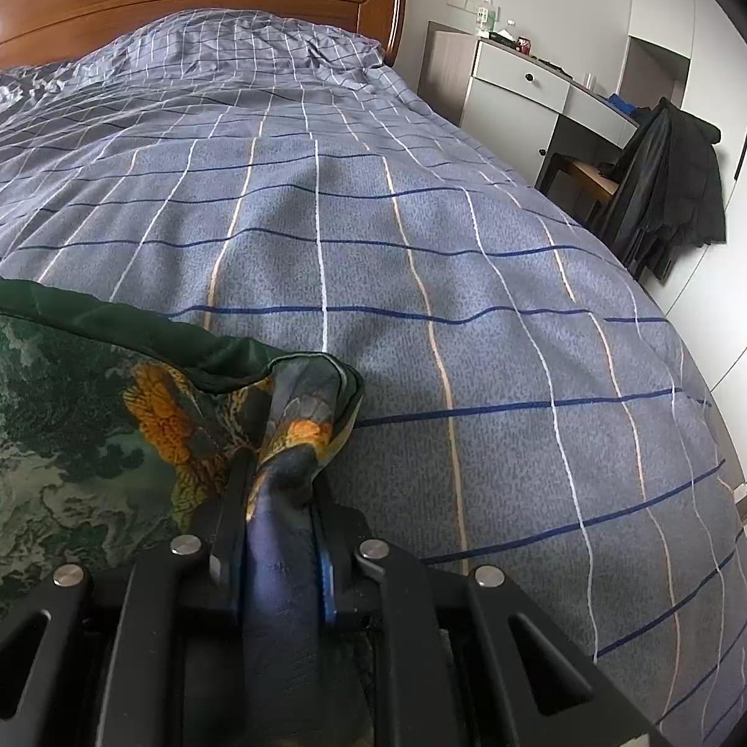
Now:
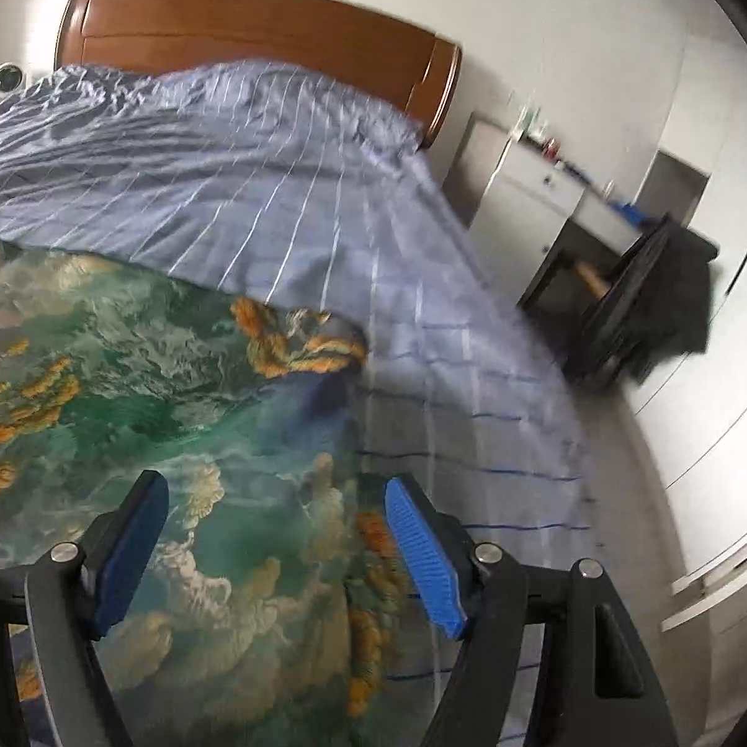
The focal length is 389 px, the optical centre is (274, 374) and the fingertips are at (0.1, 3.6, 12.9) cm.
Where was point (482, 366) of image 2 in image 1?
[600, 310]
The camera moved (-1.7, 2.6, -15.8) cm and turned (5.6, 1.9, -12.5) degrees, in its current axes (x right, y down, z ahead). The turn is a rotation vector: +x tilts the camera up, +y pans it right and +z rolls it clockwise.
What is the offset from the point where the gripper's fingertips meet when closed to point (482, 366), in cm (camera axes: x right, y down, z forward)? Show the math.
Match in image 1: (600, 310)
Lens distortion: too large to triangulate
Depth ~ 31.7 cm
Right of the camera ~ 18.9 cm
Down from the camera ~ -0.7 cm
Offset = (right, down, depth) - fingertips = (18.9, -0.7, 31.7) - (0.1, 3.6, 12.9) = (18.8, -4.3, 18.8) cm
Between the fingers? no
